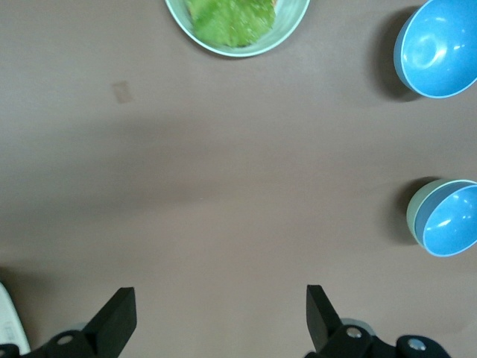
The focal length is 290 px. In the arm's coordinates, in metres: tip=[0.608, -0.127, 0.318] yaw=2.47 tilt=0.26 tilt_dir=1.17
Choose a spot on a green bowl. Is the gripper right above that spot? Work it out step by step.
Green bowl: at (412, 215)
Spot straight below the gripper: (219, 156)
Offset right in the image ≈ 0.318 m
Offset up in the image ≈ -0.103 m
Image right, in the arm's axes = (cos(yaw), sin(yaw)) = (cos(2.47), sin(2.47)) = (-0.783, 0.622)
Image up, in the arm's axes = (-sin(yaw), cos(yaw)) = (-0.622, -0.783)
Move = offset right × image right + offset up × image up = 0.318 × (-0.783, 0.622) + (-0.103) × (-0.622, -0.783) = (-0.185, 0.278) m
Target = tip + move = (0.608, -0.127) + (-0.185, 0.278) = (0.423, 0.151) m
Distance to move = √((-0.185)² + 0.278²) = 0.334 m
Lined up (within 0.02 m)? 0.334 ≥ 0.02, so no
